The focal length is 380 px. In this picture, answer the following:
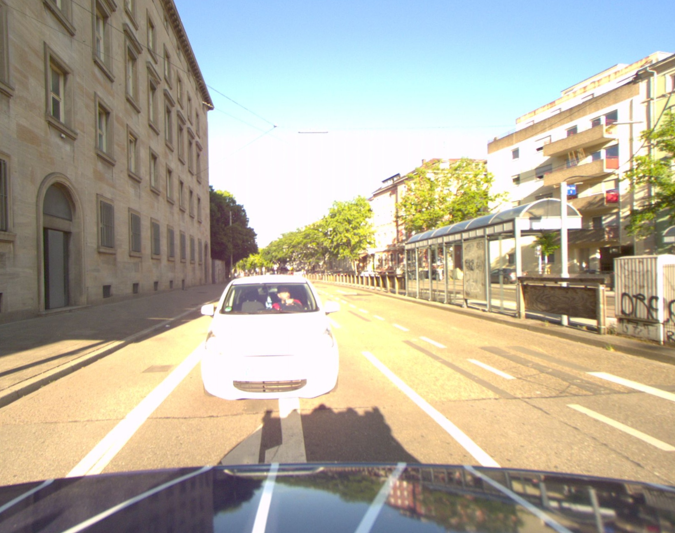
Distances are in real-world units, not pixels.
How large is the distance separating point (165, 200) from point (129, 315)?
42.5 ft

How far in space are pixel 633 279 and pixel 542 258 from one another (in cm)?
3698

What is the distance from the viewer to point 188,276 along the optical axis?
29.2 metres

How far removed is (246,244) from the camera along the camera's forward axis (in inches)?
2286

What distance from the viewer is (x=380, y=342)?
866cm

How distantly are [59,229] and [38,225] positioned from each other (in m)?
1.74

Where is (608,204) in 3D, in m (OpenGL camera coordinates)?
(20.92, 4.84, -34.10)

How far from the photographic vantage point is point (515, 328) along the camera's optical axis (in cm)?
976

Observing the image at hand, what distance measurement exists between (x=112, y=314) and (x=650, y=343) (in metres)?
14.4

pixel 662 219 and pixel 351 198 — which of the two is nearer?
pixel 662 219

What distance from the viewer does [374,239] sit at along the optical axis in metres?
66.7

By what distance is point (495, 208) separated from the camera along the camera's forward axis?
4615 centimetres

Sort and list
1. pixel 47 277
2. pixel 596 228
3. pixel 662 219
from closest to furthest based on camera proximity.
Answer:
pixel 47 277 → pixel 662 219 → pixel 596 228

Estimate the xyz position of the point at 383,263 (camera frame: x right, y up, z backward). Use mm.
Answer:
(7384, 454, -69842)

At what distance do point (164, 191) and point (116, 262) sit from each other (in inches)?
354

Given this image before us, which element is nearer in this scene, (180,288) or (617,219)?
(180,288)

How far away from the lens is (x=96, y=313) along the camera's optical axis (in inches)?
495

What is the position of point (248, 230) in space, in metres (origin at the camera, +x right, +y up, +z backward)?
(-14.97, 5.80, -59.78)

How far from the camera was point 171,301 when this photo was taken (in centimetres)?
1825

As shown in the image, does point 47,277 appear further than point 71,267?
No

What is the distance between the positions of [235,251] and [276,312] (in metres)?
50.3

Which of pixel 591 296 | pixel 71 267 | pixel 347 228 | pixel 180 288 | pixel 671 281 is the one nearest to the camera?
pixel 671 281

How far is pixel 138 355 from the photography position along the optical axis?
723cm
